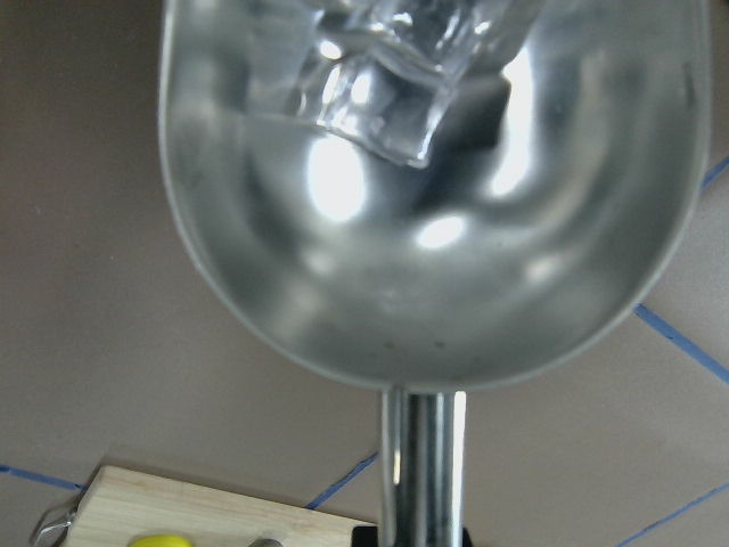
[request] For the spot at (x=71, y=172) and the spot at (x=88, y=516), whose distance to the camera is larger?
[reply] The spot at (x=88, y=516).
